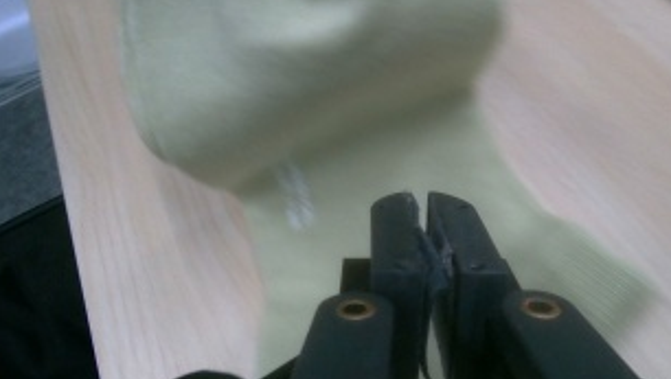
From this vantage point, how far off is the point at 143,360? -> 13 centimeters, roughly.
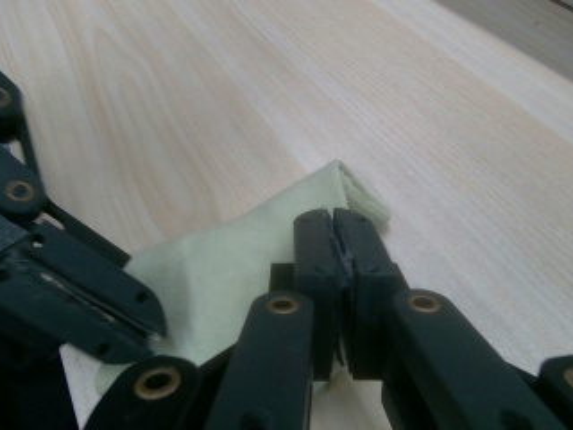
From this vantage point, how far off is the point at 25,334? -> 9 centimeters, roughly.
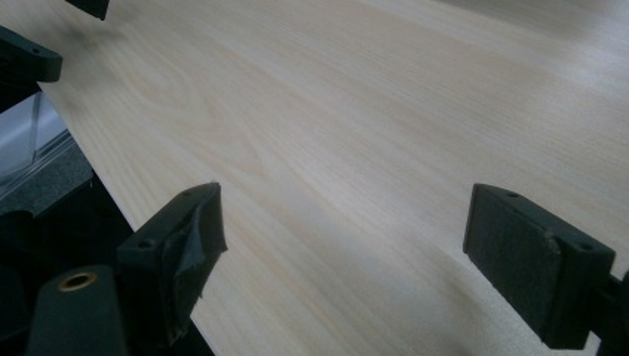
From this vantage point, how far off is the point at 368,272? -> 13 centimeters, roughly.
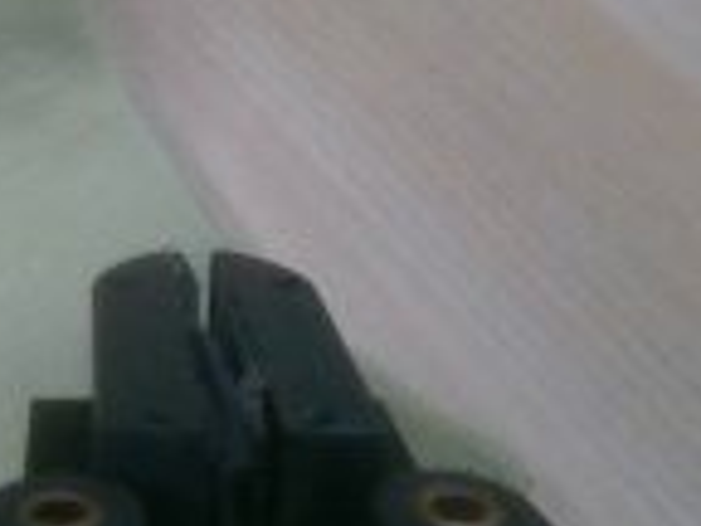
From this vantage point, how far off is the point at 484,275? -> 15 centimeters, roughly.
